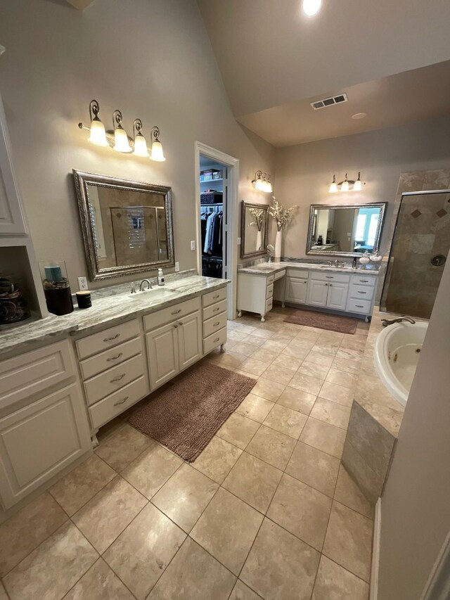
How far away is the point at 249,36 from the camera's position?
2318 millimetres

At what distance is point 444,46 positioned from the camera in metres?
1.94

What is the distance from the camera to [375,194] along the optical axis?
3717mm

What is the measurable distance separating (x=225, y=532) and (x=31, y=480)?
107cm

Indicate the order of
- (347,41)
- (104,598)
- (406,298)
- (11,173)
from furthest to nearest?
(406,298), (347,41), (11,173), (104,598)

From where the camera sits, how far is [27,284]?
4.85ft

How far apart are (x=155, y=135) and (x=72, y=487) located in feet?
8.73

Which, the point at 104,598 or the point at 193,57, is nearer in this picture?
the point at 104,598

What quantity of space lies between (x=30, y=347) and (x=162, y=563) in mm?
1184

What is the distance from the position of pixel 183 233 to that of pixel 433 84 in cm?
283

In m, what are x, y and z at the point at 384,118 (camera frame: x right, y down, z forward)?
(2.05, -2.33, 3.14)

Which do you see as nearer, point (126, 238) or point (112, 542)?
point (112, 542)

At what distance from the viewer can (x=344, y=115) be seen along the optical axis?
304cm

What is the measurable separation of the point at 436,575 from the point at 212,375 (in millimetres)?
2094

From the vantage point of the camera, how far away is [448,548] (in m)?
0.44

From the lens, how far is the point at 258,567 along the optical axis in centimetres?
110

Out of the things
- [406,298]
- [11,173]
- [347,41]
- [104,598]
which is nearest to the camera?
[104,598]

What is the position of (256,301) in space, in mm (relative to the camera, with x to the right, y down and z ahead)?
(491, 22, 3748)

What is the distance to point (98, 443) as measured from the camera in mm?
1700

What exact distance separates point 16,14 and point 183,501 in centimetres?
290

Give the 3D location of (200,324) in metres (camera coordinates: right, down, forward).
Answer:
(-0.25, 0.24, 2.42)

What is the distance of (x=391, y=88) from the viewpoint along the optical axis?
241cm

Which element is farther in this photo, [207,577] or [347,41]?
[347,41]
